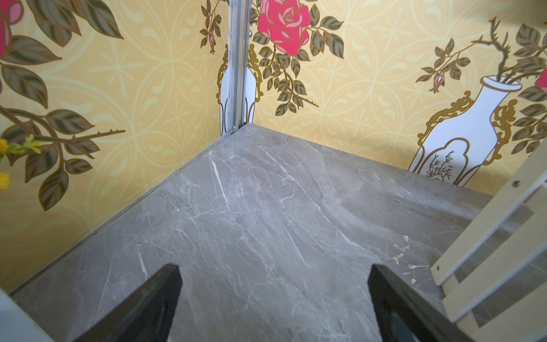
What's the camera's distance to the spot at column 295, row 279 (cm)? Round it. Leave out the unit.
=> 23
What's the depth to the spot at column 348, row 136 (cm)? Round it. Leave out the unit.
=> 52
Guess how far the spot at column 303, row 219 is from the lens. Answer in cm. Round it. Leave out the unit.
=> 30
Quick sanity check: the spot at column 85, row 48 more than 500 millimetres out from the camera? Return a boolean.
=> false
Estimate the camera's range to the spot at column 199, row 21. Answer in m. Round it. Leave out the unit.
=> 0.36
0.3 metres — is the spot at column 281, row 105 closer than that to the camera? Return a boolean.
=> false
